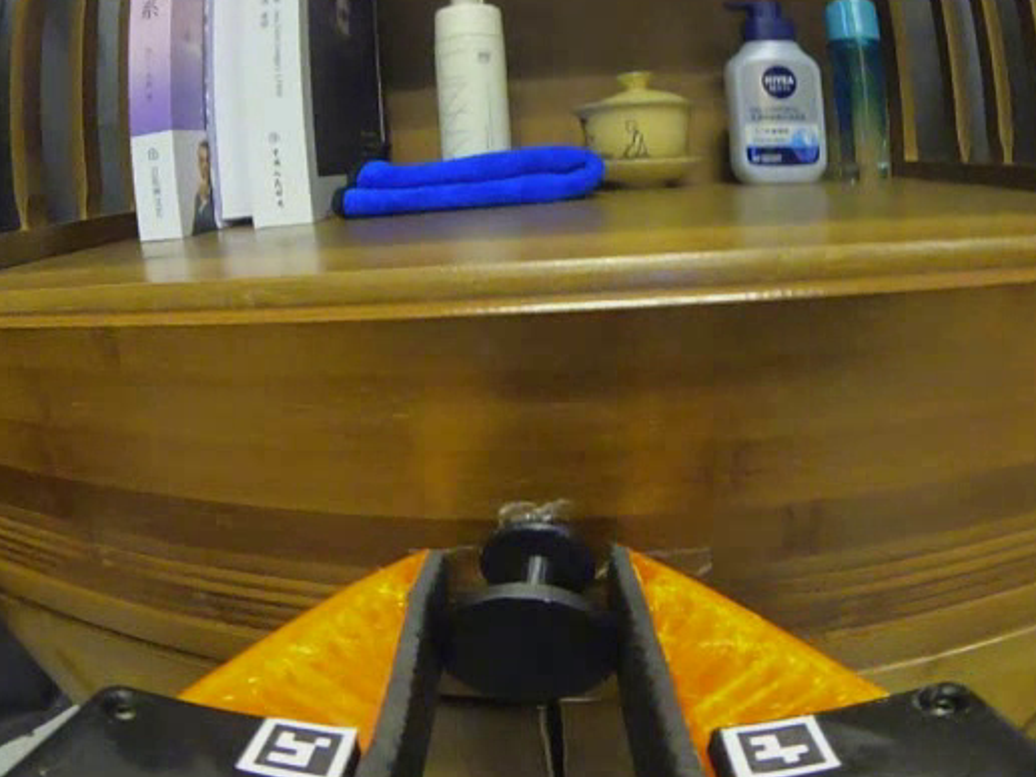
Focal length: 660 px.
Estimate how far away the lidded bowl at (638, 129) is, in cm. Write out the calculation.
Physical size ≈ 6.7 cm
Opposite edges: (583, 135), (689, 124)
Size in the image = √((689 − 583)² + (135 − 124)²) = 107 px
Depth = focal length × physical size / size in the image = 660 × 6.7 / 107 = 41.3 cm
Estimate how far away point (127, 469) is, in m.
0.160
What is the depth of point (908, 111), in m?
0.411
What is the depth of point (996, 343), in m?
0.128
